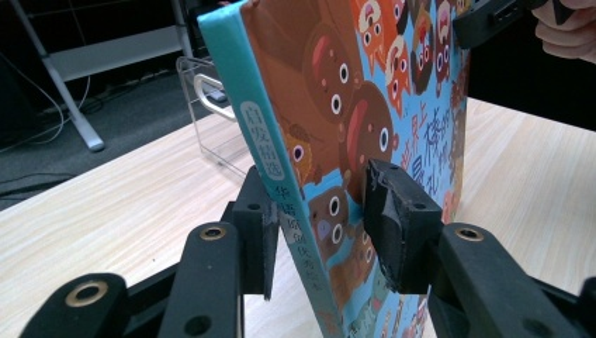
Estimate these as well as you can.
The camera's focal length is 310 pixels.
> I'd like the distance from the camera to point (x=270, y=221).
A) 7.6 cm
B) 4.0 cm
A)
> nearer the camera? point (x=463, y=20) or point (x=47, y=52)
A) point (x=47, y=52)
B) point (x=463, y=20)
B)
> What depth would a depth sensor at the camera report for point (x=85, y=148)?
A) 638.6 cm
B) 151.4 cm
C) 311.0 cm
B)
